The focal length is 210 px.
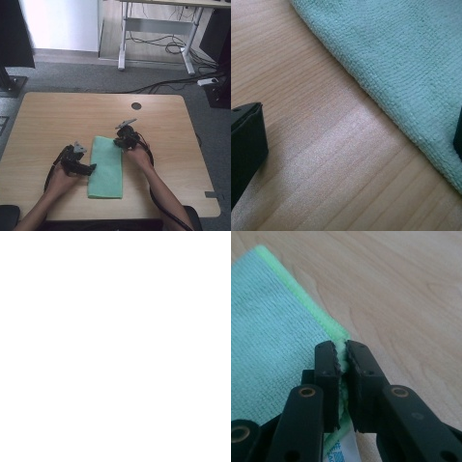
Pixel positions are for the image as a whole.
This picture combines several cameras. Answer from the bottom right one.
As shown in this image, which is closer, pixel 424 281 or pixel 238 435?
pixel 238 435

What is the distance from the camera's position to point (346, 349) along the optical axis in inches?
3.77

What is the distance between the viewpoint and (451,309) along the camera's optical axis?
0.462ft

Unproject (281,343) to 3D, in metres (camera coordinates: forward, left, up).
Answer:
(0.096, 0.031, 0.002)

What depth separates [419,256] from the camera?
0.509ft

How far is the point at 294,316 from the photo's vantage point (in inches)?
4.01

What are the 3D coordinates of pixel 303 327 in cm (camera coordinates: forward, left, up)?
(10.0, 2.1, 0.9)

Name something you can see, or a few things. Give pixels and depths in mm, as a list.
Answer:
- white label (344,450): 85 mm

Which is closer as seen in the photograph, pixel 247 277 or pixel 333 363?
pixel 333 363

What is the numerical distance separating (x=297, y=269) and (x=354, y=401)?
103 millimetres

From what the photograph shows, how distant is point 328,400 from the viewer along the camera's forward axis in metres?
0.072

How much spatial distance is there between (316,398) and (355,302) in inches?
3.37

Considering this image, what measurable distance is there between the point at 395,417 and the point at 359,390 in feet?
0.056

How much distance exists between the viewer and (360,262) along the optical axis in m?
0.148

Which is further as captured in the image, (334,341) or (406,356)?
(406,356)

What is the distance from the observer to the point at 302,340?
98 mm

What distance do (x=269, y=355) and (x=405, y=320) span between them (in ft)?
0.280

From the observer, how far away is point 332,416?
2.88 inches
